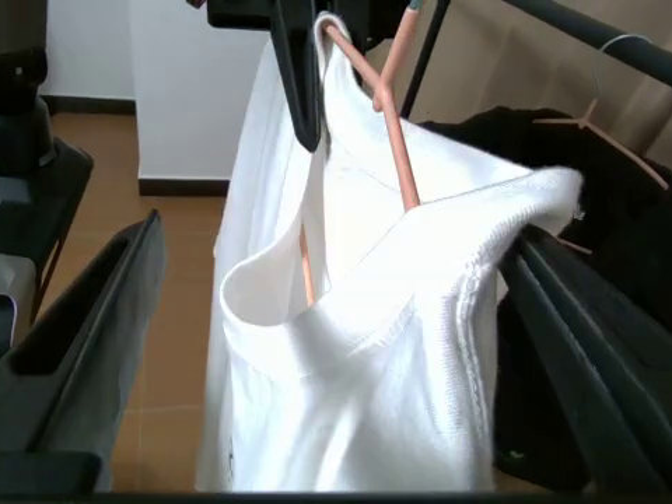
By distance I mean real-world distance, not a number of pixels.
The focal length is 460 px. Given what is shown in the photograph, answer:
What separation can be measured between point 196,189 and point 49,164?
152.7 centimetres

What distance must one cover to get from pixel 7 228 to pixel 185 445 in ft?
2.995

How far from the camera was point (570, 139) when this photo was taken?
537 millimetres

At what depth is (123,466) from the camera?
106.6 centimetres

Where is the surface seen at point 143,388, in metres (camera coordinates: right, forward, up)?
(-0.549, 1.231, -0.390)

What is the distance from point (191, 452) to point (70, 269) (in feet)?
2.569

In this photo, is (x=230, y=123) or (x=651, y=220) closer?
(x=651, y=220)

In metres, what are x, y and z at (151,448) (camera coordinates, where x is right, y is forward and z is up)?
(-0.480, 1.126, -0.515)

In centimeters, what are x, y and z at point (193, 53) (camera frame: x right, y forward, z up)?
(-54.1, 166.0, 75.5)

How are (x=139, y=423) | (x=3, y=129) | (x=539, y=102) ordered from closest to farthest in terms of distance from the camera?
(x=3, y=129), (x=539, y=102), (x=139, y=423)

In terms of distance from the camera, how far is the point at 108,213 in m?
1.768

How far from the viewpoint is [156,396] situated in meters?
1.234

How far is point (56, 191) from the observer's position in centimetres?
47.6

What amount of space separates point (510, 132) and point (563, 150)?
0.063 metres

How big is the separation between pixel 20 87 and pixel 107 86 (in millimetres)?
2045

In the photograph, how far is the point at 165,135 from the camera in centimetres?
182.0

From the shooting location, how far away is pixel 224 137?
1893 millimetres

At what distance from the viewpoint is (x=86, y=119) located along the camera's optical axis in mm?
2283

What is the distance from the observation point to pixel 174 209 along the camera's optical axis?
74.00 inches

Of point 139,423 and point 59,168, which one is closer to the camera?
point 59,168

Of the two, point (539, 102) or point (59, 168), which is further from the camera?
point (539, 102)

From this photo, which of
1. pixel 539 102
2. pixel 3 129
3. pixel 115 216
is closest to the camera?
pixel 3 129

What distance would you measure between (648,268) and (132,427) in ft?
3.817
